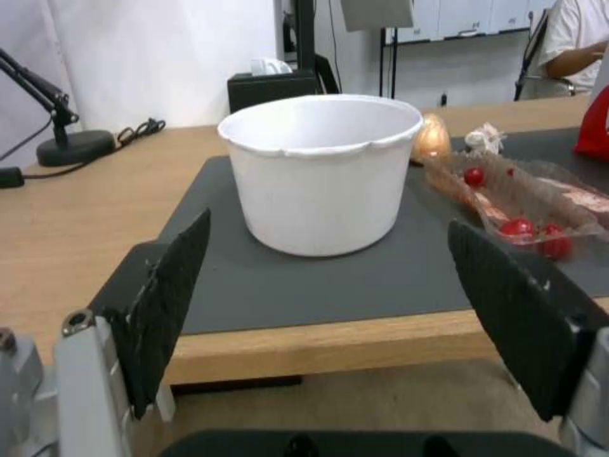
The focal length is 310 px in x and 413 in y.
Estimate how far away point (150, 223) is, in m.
0.42
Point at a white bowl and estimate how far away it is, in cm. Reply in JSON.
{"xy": [320, 171], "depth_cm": 27.9}
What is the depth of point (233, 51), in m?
0.78
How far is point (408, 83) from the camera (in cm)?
286.8
